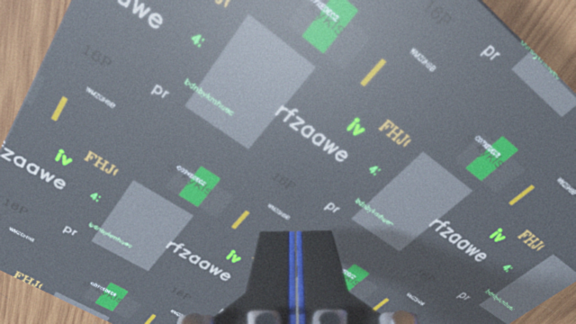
How much lateral travel brings the tool tip in line with the spot at pixel x=5, y=59?
It's 9.9 cm to the left.

how far is the spot at pixel x=165, y=30 away from the gripper tips
6.8 cm.

Estimate the sideways and vertical offset of the box at pixel x=295, y=144 from the gripper's line of sight.
Shift it 0.0 cm to the left and 2.6 cm up.

What left-right shift would put the TCP in line with the spot at pixel x=172, y=238?
Should be 4.0 cm to the left.

